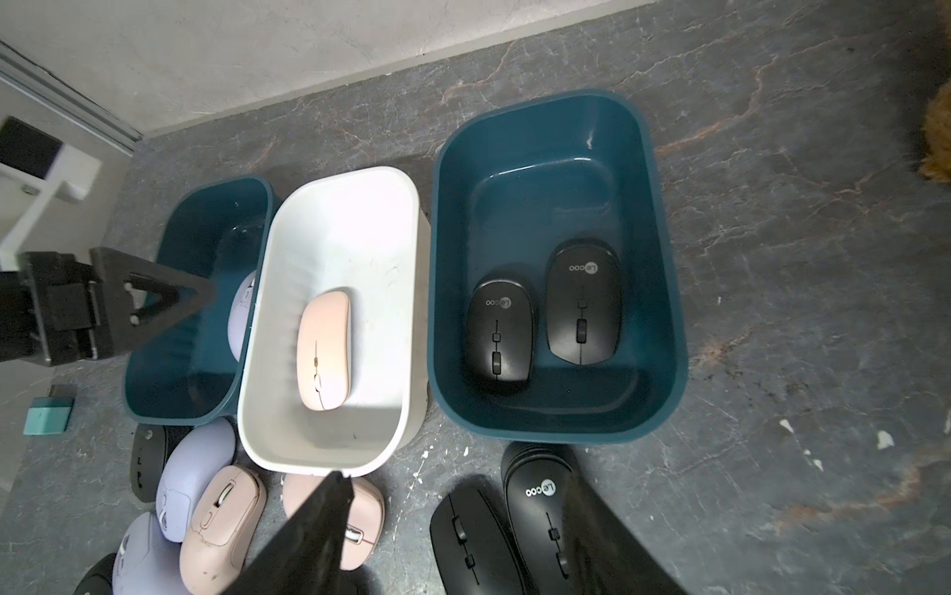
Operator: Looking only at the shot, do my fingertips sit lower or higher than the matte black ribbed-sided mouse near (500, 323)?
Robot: Lower.
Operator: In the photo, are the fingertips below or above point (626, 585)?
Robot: Above.
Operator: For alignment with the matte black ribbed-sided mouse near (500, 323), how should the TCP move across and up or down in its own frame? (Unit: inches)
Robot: Right by 1.2 in, down by 1.9 in.
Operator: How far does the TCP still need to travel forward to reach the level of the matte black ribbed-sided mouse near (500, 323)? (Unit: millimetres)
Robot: 168 mm.
